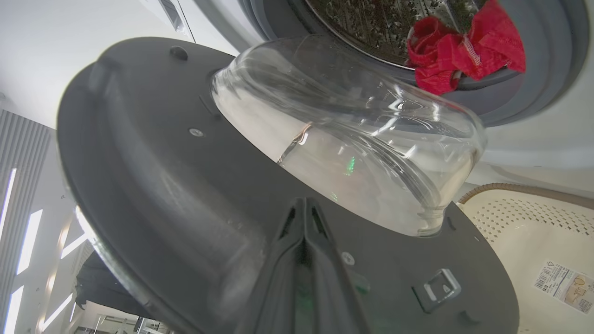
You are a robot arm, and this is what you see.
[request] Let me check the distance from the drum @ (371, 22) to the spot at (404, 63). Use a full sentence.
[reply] The drum @ (371, 22) and the spot at (404, 63) are 0.096 m apart.
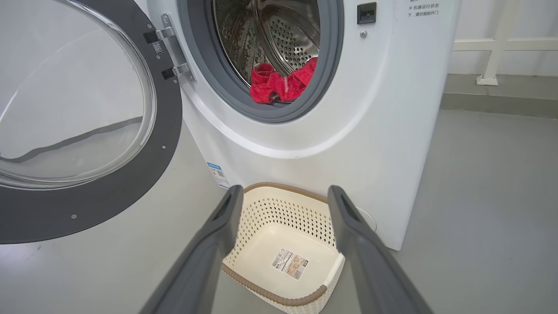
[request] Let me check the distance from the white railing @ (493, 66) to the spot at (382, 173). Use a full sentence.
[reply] The white railing @ (493, 66) and the spot at (382, 173) are 0.898 m apart.
